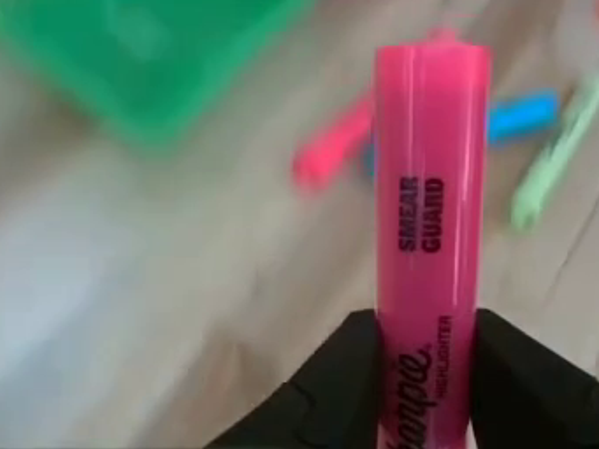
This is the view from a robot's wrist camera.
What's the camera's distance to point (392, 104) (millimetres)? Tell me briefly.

It's roughly 86 mm from the lens.

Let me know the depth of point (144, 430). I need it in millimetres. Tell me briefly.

Roughly 231 mm.

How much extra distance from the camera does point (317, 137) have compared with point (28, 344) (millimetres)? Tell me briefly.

55 mm.

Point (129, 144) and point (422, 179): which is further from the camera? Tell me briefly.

Point (129, 144) sits farther back.

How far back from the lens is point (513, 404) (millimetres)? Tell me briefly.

Around 72 mm.

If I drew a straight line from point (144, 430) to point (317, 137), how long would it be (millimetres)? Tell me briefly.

Approximately 153 mm.

